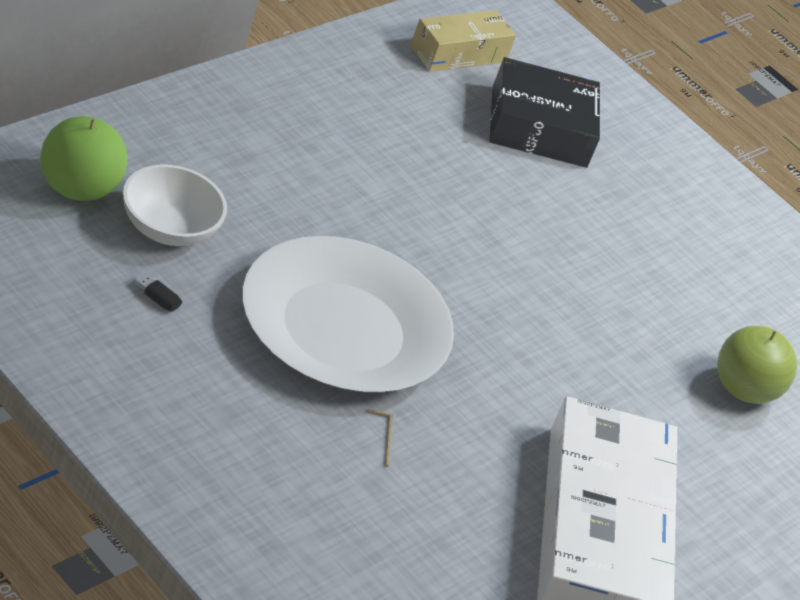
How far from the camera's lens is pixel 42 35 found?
93.50 inches

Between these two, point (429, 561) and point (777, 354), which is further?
point (777, 354)

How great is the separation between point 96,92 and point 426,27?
552 mm

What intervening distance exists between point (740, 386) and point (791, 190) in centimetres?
142.8

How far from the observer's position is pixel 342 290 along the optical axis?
1845 millimetres

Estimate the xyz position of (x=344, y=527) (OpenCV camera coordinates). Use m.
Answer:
(-0.041, 0.168, 1.667)

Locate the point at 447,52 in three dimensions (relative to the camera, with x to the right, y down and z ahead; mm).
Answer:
(44, -229, 2090)

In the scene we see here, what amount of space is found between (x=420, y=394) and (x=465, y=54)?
44.0cm

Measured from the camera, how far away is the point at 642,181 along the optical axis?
206.8 centimetres

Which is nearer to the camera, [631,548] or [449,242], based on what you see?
[631,548]

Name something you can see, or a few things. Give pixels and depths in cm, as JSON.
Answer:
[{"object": "bowl", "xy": [174, 204], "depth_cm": 186.5}]

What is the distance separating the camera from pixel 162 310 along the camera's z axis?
1.778m

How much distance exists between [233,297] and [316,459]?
6.87 inches

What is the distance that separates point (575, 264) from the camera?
6.419ft

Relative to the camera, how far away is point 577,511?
66.43 inches

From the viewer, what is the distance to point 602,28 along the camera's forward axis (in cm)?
340.4

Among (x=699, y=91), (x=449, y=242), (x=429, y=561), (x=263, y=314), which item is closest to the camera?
(x=429, y=561)

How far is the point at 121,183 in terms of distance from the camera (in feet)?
6.142
